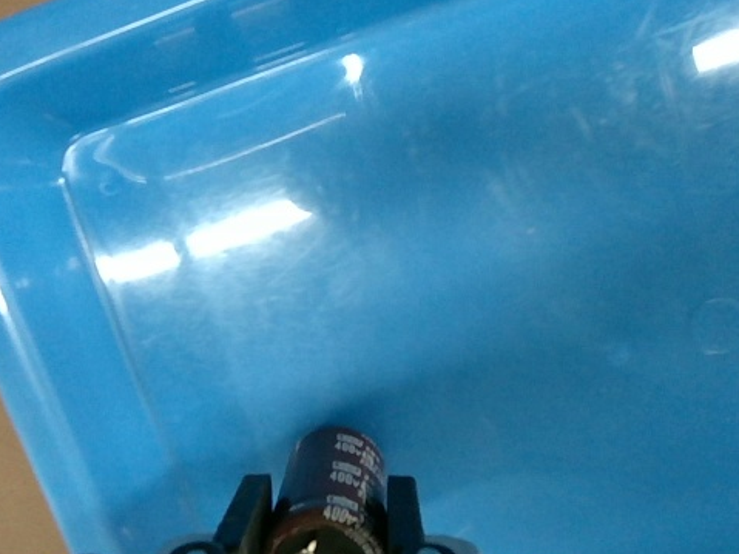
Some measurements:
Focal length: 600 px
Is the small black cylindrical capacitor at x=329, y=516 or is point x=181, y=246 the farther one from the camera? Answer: point x=181, y=246
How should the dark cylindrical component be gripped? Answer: Gently, by its sides, without crushing it
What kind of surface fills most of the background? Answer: It is the shiny, smooth inside of a blue plastic bin or tray.
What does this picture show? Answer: A dark cylindrical capacitor with pale printed markings sits between two black gripper fingers over an otherwise empty blue plastic bin.
